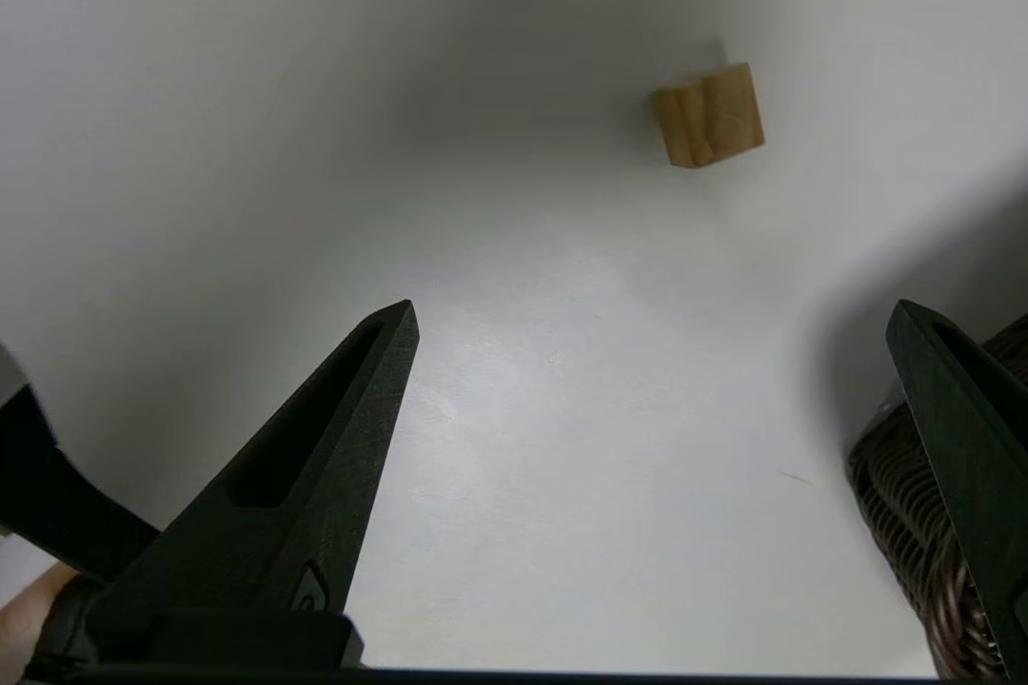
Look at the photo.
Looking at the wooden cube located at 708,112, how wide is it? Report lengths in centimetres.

3.1

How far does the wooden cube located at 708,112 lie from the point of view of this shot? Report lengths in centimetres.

19.5

